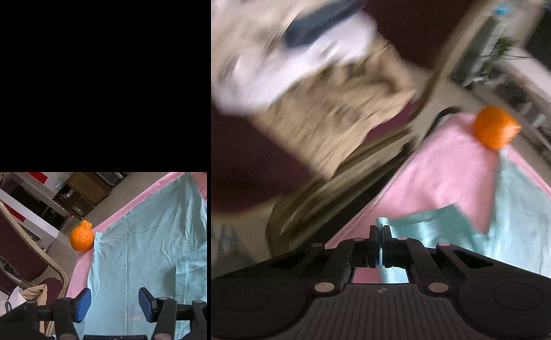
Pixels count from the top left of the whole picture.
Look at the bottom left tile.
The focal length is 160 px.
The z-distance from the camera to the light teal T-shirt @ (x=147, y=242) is 35.7 centimetres.
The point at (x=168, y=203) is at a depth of 37.2 centimetres.
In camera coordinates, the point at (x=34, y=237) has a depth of 383.0 centimetres.
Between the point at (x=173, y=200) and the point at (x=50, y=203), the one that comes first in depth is the point at (x=173, y=200).
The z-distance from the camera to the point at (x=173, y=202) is 35.7 centimetres.
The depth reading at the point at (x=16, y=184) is 327.7 centimetres.
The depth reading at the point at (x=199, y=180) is 31.7 centimetres.
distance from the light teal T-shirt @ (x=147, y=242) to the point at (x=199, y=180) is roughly 21.0 centimetres
